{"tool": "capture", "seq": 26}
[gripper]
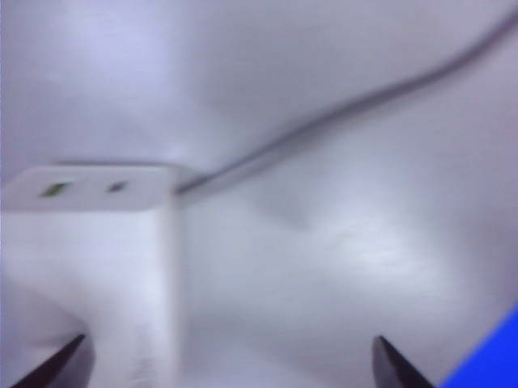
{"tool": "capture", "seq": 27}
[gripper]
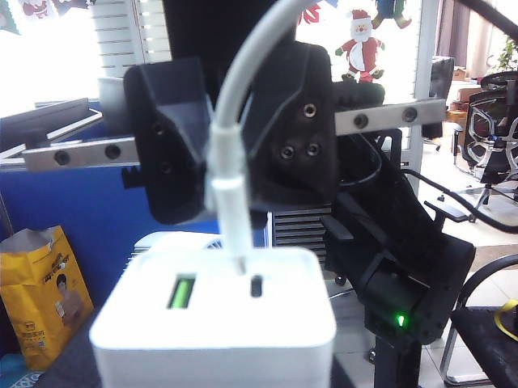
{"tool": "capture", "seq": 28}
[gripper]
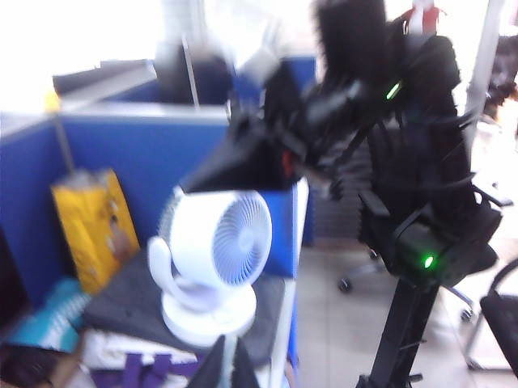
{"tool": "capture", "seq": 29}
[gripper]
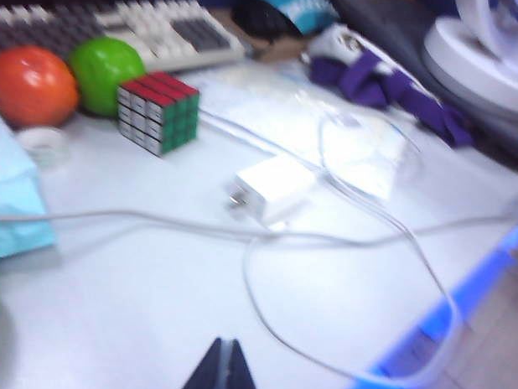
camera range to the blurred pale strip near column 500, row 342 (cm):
116.9
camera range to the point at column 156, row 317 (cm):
26.1
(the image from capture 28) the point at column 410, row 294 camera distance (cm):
48.3
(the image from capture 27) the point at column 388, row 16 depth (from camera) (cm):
182.4
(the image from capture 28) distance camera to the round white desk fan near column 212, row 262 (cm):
64.5
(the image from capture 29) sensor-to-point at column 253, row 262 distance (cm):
31.5
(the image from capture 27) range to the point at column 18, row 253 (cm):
71.6
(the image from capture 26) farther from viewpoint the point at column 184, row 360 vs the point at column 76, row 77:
point at column 184, row 360
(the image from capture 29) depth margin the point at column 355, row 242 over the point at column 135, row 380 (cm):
12.8
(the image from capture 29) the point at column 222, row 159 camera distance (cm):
42.0
